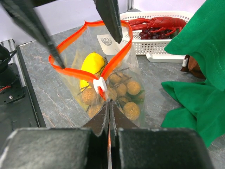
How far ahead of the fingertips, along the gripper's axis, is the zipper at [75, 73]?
about 0.036 m
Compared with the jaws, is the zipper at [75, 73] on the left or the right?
left
